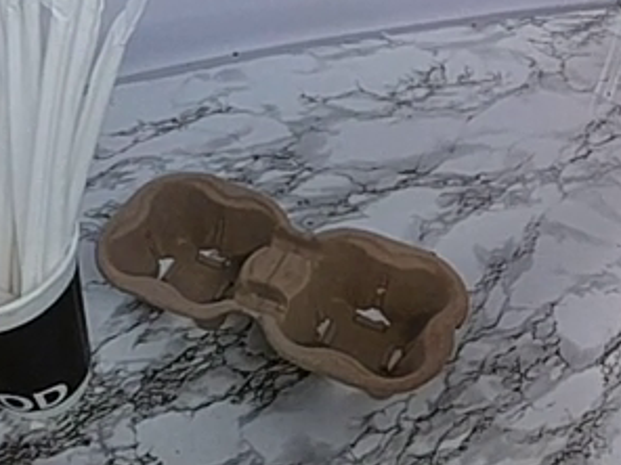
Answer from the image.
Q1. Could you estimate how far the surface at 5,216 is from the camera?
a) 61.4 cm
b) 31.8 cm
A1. b) 31.8 cm

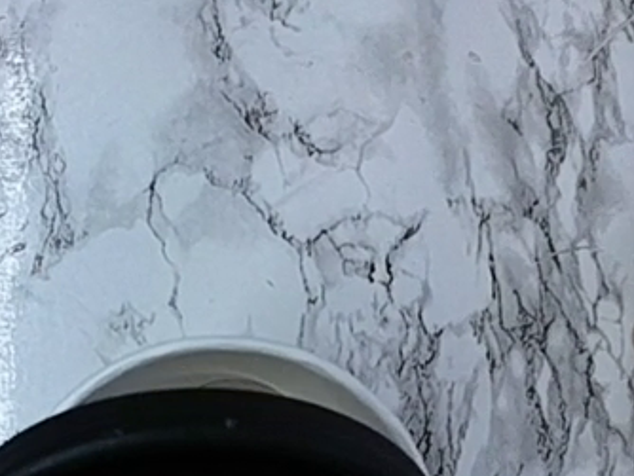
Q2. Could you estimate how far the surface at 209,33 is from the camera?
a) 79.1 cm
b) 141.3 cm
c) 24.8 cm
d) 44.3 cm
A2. c) 24.8 cm

